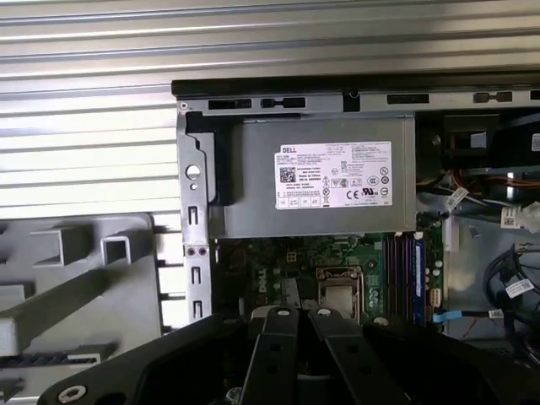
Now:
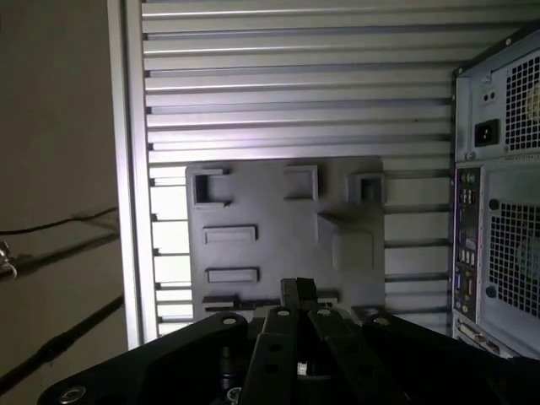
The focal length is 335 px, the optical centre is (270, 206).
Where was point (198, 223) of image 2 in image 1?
out of view
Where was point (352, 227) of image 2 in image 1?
[125, 281]
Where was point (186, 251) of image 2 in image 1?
out of view
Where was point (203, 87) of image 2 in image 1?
out of view
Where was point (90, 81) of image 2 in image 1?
hidden
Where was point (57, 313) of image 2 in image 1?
out of view
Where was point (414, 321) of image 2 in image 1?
hidden
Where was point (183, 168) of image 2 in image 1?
out of view
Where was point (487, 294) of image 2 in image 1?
hidden
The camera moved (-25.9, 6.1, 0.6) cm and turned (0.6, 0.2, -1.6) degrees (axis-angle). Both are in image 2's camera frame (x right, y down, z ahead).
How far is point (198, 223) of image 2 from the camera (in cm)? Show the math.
In image 1: out of view, so can't triangulate
Depth ~ 36.5 cm
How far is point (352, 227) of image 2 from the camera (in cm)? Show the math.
In image 1: (125, 281)
Lens distortion: small
Corrected for the turn = (125, 281) rotated by (-0.6, -0.2, 1.6) degrees = (121, 281)
Shift in x = 121 - 352 = -231 px
Pixels from centre = 121 - 270 = -149 px
Depth = (focal length * move right - pixels from centre * move ahead) / shift = (335 * (-25.9) - (-149) * 0.6) / (-231) = (-8676.5 - (-89.4)) / (-231) = -8587.1 / (-231) = 37.2 cm
